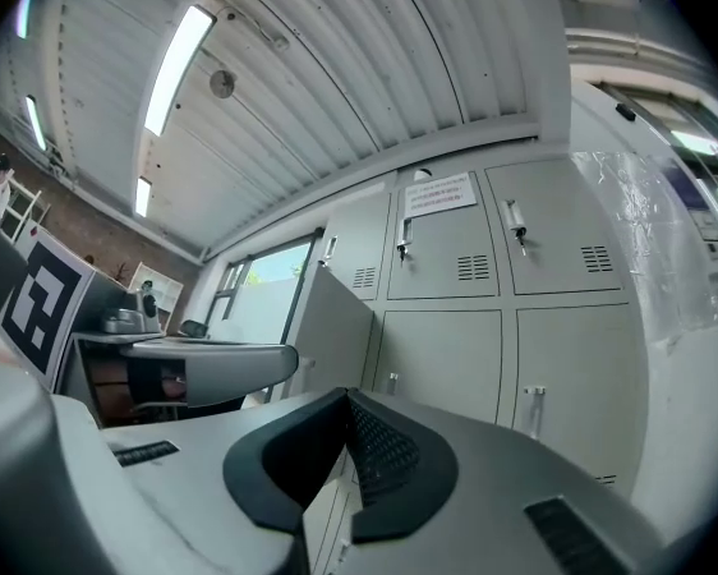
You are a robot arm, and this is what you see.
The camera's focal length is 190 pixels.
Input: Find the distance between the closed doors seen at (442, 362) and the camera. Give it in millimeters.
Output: ~359 mm
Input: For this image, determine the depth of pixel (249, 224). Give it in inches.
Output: ~100.4 in
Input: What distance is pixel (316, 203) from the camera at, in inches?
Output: ~73.9 in
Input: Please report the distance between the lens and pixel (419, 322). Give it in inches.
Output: ~16.6 in
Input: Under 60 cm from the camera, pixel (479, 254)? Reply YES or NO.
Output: YES
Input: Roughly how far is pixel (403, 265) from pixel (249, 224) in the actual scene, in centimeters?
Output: ~282.4 cm
